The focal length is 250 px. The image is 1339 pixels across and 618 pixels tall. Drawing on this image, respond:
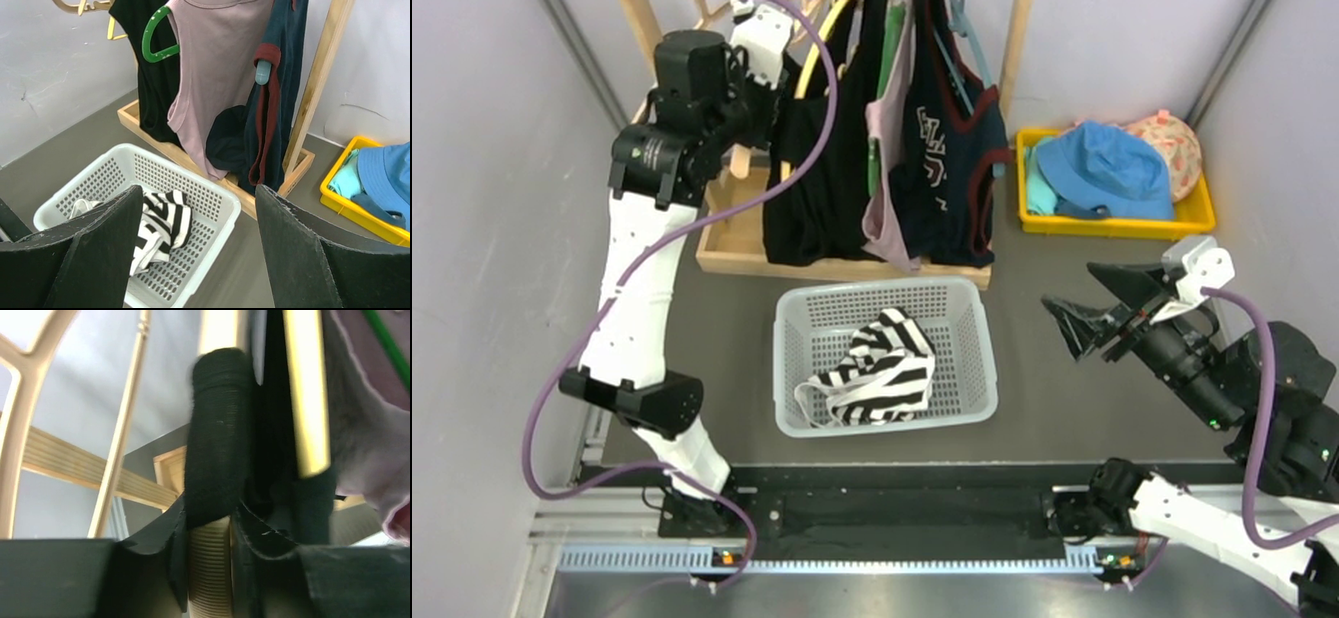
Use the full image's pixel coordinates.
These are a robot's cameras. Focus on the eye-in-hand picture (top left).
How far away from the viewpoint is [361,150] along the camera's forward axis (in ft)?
2.02

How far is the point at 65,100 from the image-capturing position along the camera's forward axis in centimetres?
87.4

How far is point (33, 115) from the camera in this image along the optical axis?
80.8cm

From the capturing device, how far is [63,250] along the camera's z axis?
0.209ft

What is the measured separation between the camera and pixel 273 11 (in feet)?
0.94

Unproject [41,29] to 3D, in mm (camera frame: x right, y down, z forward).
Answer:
(-476, -369, 722)

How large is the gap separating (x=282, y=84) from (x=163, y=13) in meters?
0.19

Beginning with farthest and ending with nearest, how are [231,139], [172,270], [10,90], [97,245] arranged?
[10,90] → [231,139] → [172,270] → [97,245]

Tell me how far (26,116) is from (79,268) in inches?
35.91

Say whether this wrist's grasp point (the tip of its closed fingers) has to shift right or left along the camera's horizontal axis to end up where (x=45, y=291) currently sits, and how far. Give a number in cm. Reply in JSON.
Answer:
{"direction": "left", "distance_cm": 3.5}

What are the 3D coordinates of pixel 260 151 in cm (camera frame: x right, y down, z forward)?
(9.7, -0.9, 44.1)

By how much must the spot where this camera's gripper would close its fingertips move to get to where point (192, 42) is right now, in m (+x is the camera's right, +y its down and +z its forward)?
(-0.015, -0.194, 0.236)

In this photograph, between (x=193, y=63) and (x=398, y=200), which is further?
(x=398, y=200)

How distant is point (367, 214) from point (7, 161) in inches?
40.57

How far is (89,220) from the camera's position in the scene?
0.09 meters

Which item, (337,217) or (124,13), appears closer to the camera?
(124,13)

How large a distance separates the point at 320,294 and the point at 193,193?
502mm

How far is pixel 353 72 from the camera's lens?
613 mm

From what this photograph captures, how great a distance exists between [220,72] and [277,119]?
0.15 metres

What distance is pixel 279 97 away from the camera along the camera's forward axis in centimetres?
34.3

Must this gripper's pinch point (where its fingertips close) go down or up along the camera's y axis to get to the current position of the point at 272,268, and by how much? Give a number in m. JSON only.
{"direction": "down", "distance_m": 0.030}

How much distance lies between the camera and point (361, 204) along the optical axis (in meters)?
0.54

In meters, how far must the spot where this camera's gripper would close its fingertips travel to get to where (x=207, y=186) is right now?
0.39

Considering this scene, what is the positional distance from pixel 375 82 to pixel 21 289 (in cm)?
73.5

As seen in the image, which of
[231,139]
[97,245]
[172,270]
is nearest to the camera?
[97,245]

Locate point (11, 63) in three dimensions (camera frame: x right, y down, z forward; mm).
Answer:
(-548, -262, 701)

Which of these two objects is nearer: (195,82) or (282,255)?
(282,255)
